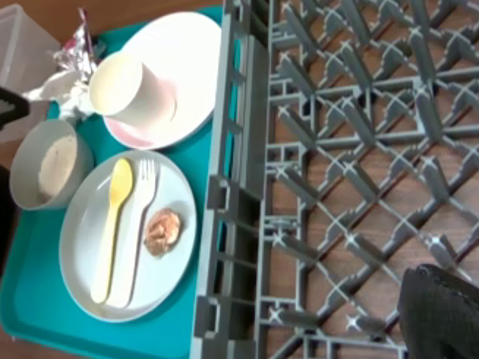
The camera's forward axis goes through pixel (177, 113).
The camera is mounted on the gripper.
Vector, fingertips to the white cup, camera axes x right, y down, z forward, millimeters.
Answer:
(-49, -50, 406)
Locate the small brown food scrap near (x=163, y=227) relative to the gripper fingertips. Express the answer as x, y, z in millimeters on the camera axes x right, y down, z forward.
Answer:
(-15, 85, 401)
